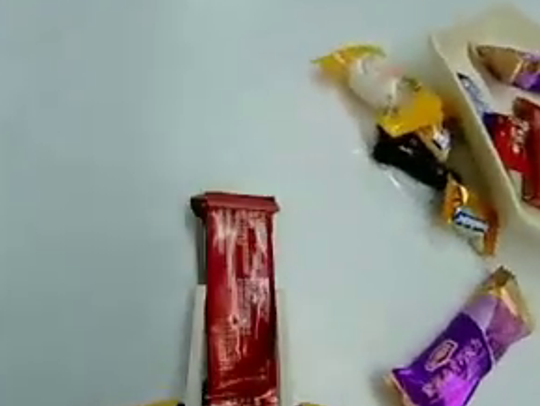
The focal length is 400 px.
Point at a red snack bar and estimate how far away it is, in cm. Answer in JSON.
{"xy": [238, 223], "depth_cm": 15.2}
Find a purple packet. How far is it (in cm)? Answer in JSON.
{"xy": [438, 382], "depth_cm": 13.3}
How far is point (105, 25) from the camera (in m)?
0.22
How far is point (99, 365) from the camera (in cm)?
14.8
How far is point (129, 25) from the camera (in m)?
0.22
